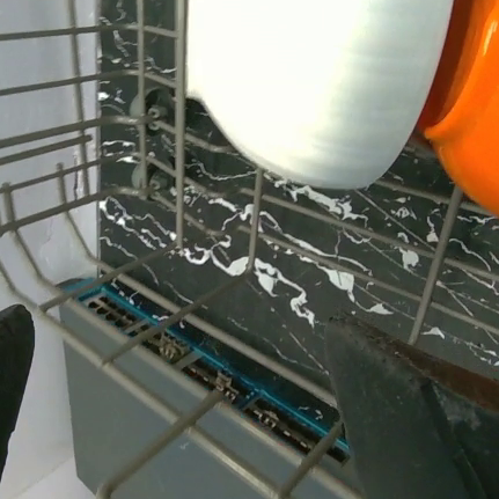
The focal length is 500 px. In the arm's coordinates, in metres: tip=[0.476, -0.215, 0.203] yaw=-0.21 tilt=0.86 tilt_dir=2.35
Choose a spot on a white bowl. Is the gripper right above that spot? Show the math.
White bowl: at (315, 45)
Where the gripper would land: (417, 184)
Error right in the image ~ 0.010 m, ignoring height (the point only appears left of the landing spot because of the viewpoint)
Error up in the image ~ 0.074 m
Image right, in the arm's axes = (cos(yaw), sin(yaw)) = (cos(-0.21), sin(-0.21)) = (0.978, -0.208)
Image up, in the arm's axes = (-sin(yaw), cos(yaw)) = (0.208, 0.978)
Move = error right * image right + error up * image up = 0.010 * (0.978, -0.208) + 0.074 * (0.208, 0.978) = (0.025, 0.070) m
New position = tip + move = (0.476, -0.215) + (0.025, 0.070) = (0.501, -0.145) m
Length of the move = sqrt(0.025**2 + 0.070**2) = 0.074 m
Lined up (within 0.02 m)? 0.074 >= 0.02, so no
